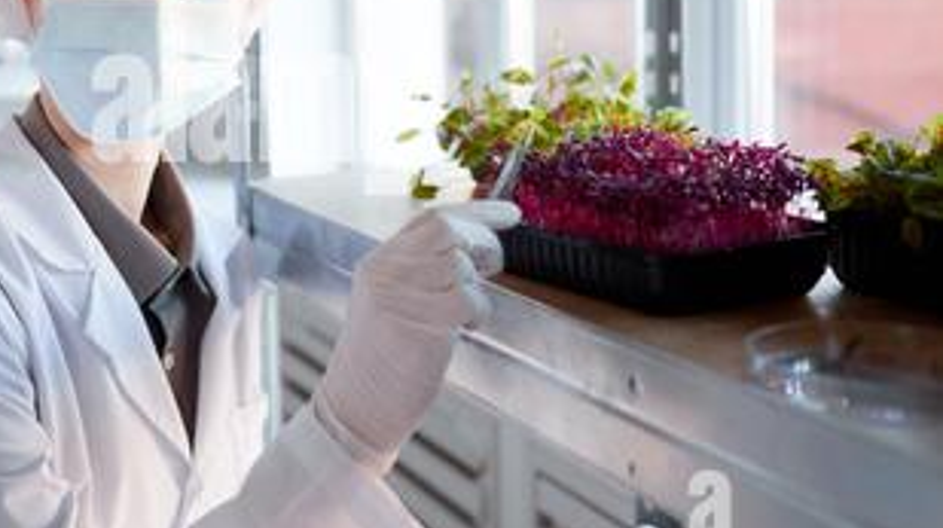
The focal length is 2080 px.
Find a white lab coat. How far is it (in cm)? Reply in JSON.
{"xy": [80, 404], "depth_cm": 152.0}
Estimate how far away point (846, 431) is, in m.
1.185
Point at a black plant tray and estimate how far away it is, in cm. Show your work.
Pixel: (669, 270)
Edges: (505, 264), (822, 276)
Size in pixels = √((822 - 505)² + (276 - 264)²) = 317 px
True size ≈ 22.0 cm
Distance from the camera = focal length · true size / size in pixels = 2080 · 22.0 / 317 = 144.4 cm
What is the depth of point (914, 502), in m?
1.149
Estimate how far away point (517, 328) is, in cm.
147.6
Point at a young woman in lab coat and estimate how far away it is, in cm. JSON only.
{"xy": [111, 264], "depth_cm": 157.8}
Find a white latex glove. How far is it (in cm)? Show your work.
Pixel: (407, 325)
Edges: (346, 444), (474, 202)
Size in pixels = √((474 - 346)² + (444 - 202)²) = 274 px
True size ≈ 18.6 cm
Distance from the camera = focal length · true size / size in pixels = 2080 · 18.6 / 274 = 141.2 cm
